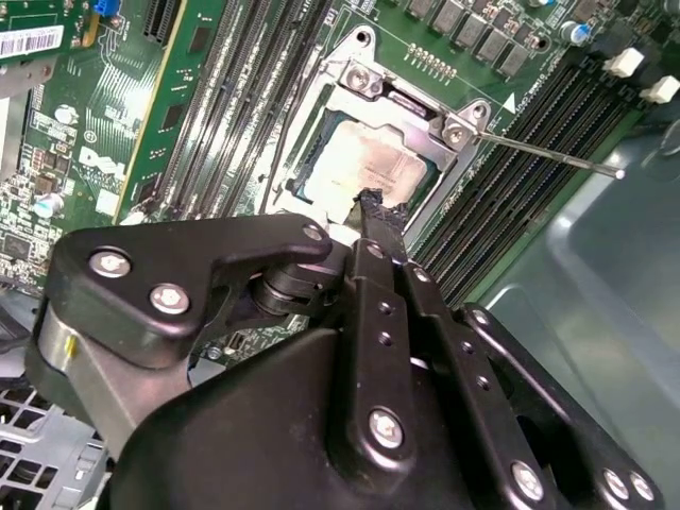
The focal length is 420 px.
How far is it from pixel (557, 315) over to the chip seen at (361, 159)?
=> 4.2 inches
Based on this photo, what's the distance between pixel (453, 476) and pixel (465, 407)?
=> 0.5 inches
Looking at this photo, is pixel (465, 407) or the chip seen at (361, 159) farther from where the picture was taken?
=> the chip seen at (361, 159)
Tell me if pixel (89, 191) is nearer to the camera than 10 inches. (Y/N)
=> Y
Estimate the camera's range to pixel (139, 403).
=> 2.5 inches
